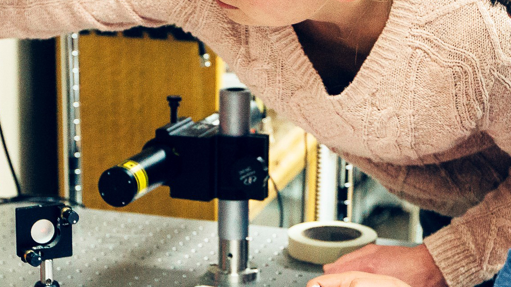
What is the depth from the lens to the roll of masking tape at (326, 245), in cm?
166.0
